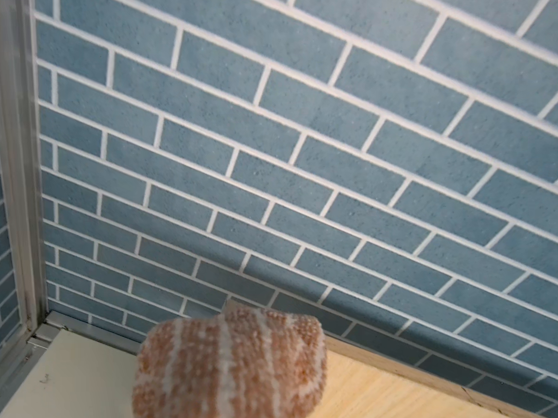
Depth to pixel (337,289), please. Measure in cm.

Pixel (337,289) sits about 44.7 cm away.

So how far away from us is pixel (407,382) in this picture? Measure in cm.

Looks like 19.4 cm.

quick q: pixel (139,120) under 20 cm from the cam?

no

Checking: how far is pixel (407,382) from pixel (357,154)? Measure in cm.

22.5 cm

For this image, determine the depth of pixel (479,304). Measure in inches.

About 17.5 in from the camera.

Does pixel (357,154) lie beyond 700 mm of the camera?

no

